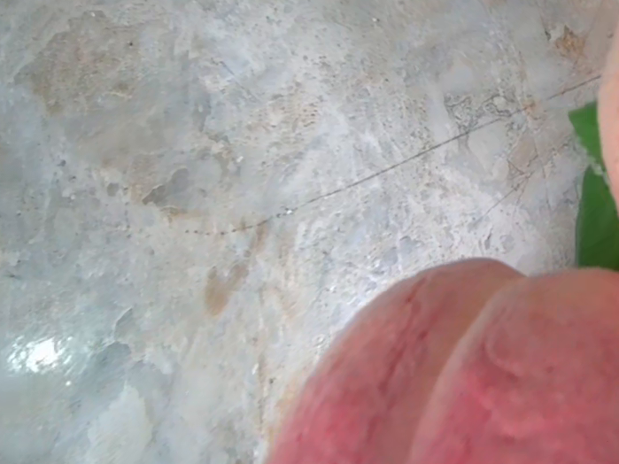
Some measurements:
Operator: What depth would a depth sensor at the camera report for the spot at pixel [223, 135] (cm)?
Robot: 20.2 cm
Operator: Which is closest to the camera between the spot at pixel [357, 288] and the spot at pixel [107, 74]?
Robot: The spot at pixel [357, 288]
Operator: Please tell me the depth of the spot at pixel [331, 149] as seen from the camera. [cm]
Robot: 17.6 cm
Operator: Please tell me the depth of the spot at pixel [330, 148] as seen from the camera. [cm]
Robot: 17.6 cm
Operator: Work out how far the spot at pixel [253, 428] is from the camera's viewpoint. [cm]
Robot: 17.9 cm
Operator: Say the depth of the spot at pixel [119, 257]. [cm]
Robot: 21.9 cm
Operator: Could you work out the distance between the spot at pixel [330, 148] and the spot at pixel [253, 428] (cm)?
Robot: 7.3 cm
